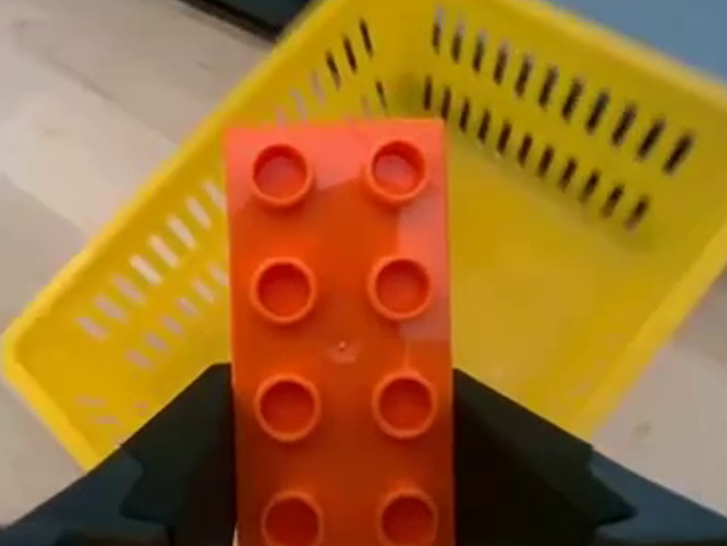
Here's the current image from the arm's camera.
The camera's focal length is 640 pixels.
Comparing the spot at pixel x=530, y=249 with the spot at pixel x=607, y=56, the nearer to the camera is the spot at pixel x=607, y=56.
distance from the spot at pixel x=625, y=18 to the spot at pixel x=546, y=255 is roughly 4 inches
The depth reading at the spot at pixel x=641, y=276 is 7 inches.
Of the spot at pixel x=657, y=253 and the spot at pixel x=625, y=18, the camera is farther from the spot at pixel x=625, y=18.
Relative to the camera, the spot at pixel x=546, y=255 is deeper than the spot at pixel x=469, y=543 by 4 inches.
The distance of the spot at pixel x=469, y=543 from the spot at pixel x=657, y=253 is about 5 inches.
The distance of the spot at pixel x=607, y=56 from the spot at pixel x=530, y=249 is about 2 inches.
